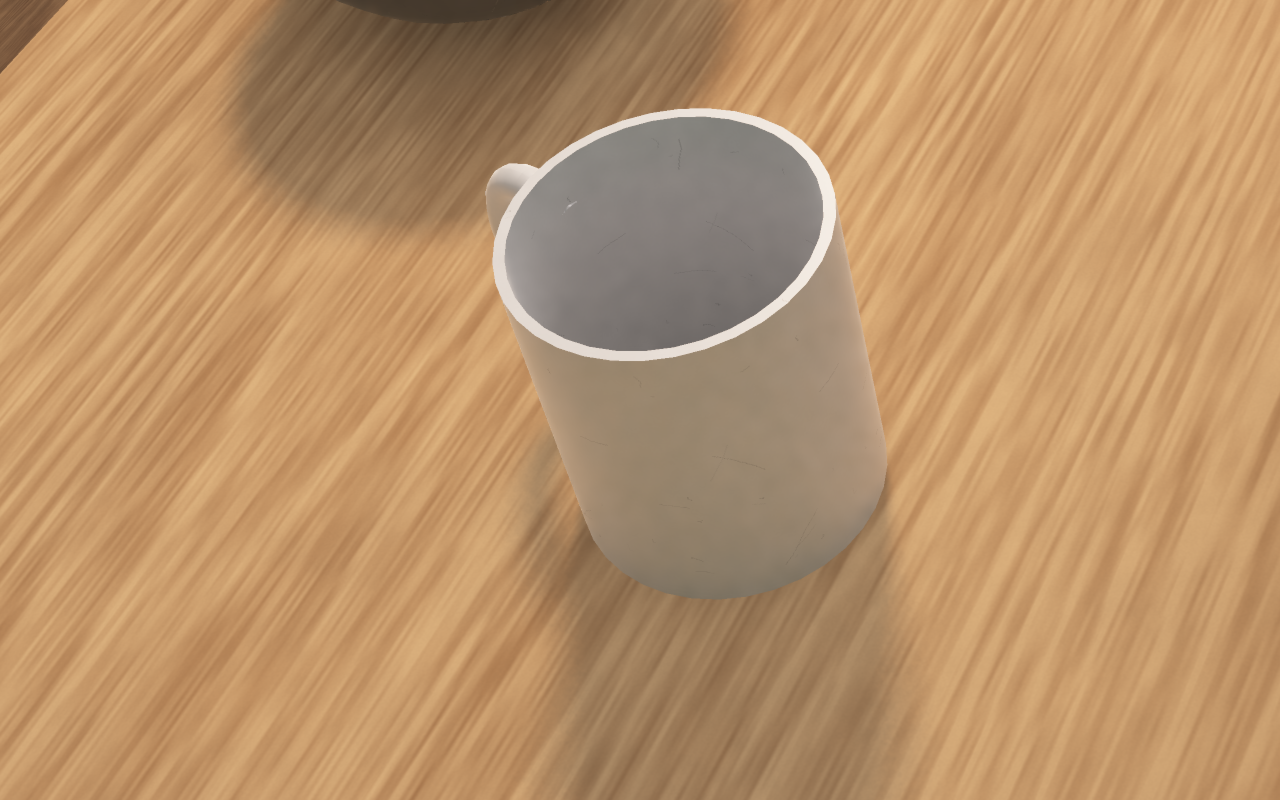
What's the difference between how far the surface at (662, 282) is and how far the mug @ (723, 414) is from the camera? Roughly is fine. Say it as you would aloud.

three inches

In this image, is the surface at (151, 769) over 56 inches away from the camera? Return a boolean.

false

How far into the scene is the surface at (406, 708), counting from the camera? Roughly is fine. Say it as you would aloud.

twenty-three inches

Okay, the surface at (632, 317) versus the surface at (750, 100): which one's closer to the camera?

the surface at (632, 317)

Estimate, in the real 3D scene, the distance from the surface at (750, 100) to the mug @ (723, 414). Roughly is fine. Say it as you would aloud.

eight inches

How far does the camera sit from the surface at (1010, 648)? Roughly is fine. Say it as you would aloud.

twenty-two inches

